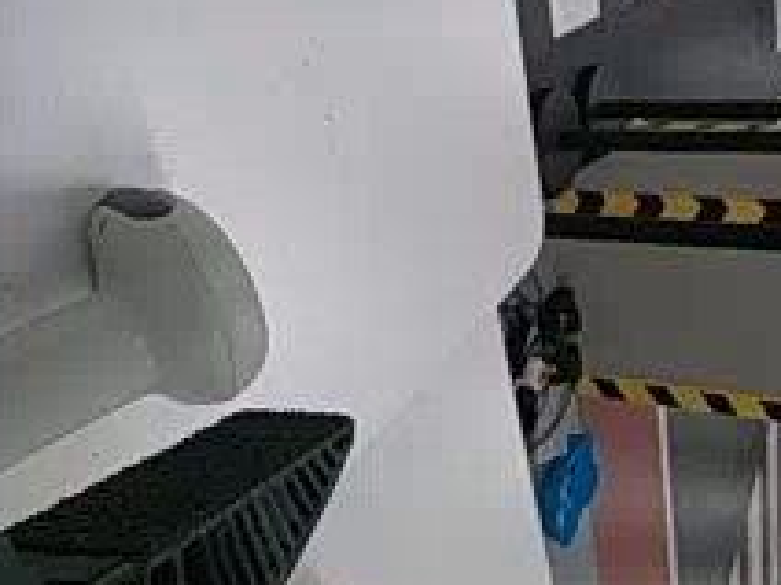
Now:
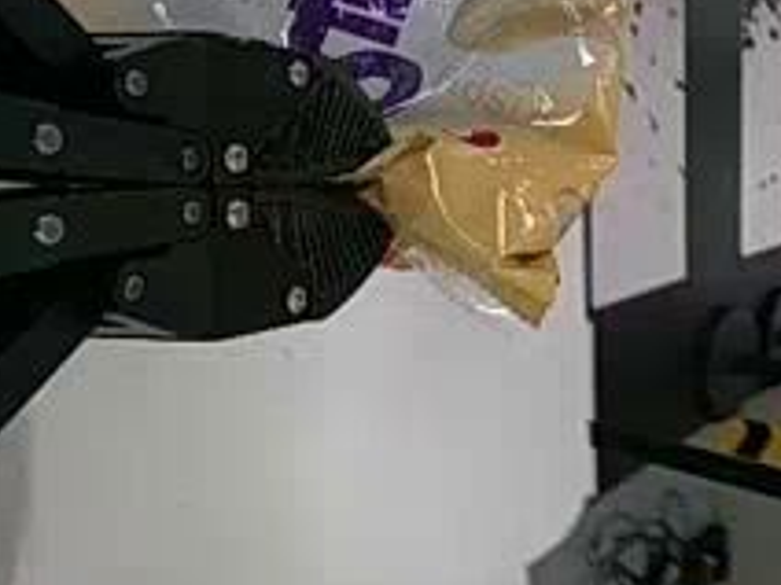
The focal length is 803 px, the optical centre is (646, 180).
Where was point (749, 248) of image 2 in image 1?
[560, 29]
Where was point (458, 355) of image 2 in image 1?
[448, 111]
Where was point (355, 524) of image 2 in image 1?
[402, 259]
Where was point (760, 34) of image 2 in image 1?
out of view
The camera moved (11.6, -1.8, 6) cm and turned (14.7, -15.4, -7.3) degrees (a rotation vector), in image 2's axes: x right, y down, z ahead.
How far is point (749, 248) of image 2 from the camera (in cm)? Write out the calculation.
In image 1: (560, 29)
Lens distortion: small
With the camera's turn undone = (560, 29) rotated by (-14.7, 15.4, 7.3) degrees = (784, 241)
Disparity in x = 784 − 749 = 35 px
Pixels from centre = 784 − 646 = 138 px
Depth = (focal length × move right − pixels from centre × move ahead) / disparity = (803 × 11.6 − 138 × 6) / 35 = (9314.8 − 828) / 35 = 8486.8 / 35 = 242.5 cm
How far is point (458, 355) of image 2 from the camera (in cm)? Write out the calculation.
In image 1: (448, 111)
Lens distortion: small
With the camera's turn undone = (448, 111) rotated by (-14.7, 15.4, 7.3) degrees = (665, 308)
Disparity in x = 665 − 458 = 207 px
Pixels from centre = 665 − 646 = 19 px
Depth = (focal length × move right − pixels from centre × move ahead) / disparity = (803 × 11.6 − 19 × 6) / 207 = (9314.8 − 114) / 207 = 9200.8 / 207 = 44.4 cm
